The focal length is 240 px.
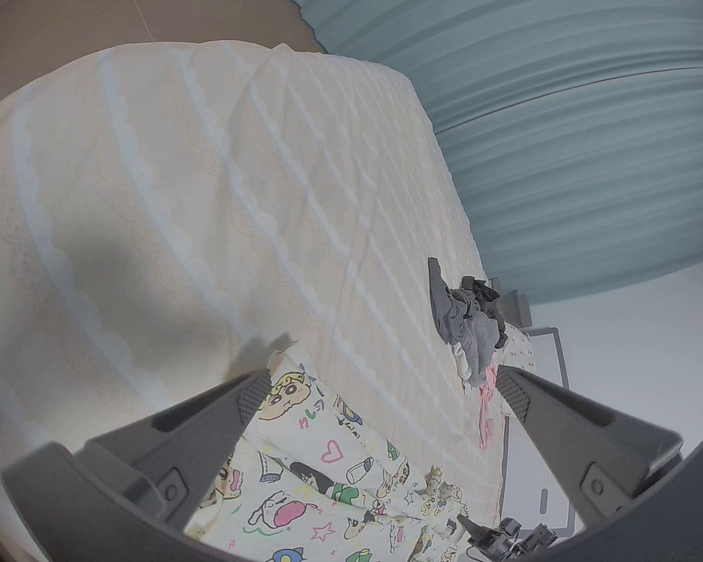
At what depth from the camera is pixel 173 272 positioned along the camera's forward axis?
14.7 cm

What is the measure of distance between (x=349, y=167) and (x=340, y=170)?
0.093ft

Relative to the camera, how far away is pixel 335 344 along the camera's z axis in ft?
0.864

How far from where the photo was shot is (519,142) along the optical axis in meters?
1.008

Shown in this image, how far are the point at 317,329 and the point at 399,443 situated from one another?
24.0cm

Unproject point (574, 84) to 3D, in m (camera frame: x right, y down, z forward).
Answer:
(1.140, -1.009, 0.641)

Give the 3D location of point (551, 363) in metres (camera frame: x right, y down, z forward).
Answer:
(1.413, 0.647, 1.331)

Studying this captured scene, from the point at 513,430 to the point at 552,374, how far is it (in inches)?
19.33

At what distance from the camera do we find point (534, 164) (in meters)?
1.053

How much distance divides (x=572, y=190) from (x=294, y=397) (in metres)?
1.781

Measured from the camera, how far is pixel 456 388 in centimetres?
56.0

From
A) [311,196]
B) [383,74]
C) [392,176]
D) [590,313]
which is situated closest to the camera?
[311,196]

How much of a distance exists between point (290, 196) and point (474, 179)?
56.73 inches

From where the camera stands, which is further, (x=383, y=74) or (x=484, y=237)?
(x=484, y=237)

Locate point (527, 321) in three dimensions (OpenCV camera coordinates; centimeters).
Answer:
(144.6, 37.1, 166.2)

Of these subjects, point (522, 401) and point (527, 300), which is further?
point (527, 300)

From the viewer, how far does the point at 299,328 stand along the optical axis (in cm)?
22.9

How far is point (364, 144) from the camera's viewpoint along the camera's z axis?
0.393m

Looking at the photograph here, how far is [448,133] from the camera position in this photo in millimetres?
1151

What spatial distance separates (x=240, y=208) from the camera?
195mm

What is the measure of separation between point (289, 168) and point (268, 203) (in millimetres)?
57

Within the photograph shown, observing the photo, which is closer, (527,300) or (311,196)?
(311,196)

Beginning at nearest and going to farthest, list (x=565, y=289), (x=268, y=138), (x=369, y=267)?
1. (x=268, y=138)
2. (x=369, y=267)
3. (x=565, y=289)
